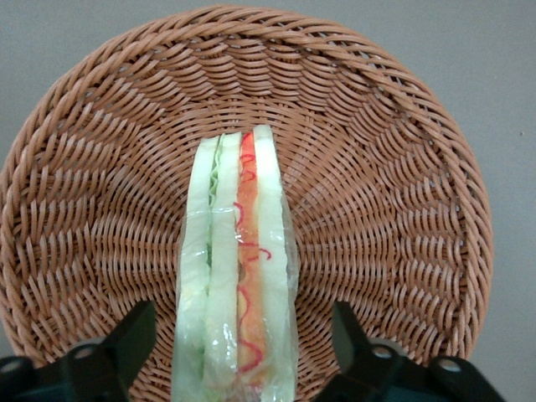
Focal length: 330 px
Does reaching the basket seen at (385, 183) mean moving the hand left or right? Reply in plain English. Right, I think.
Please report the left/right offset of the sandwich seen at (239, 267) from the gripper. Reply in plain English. It's 0.1 cm to the left.
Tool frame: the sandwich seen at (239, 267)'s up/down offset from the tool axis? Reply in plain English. Moving 3.0 cm up aligns it.
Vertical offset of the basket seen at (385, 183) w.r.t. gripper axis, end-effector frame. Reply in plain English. I'd say 5.6 cm up.
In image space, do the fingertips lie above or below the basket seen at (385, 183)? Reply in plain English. In the image, the fingertips are below the basket seen at (385, 183).
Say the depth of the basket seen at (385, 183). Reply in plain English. That's 22.3 cm.
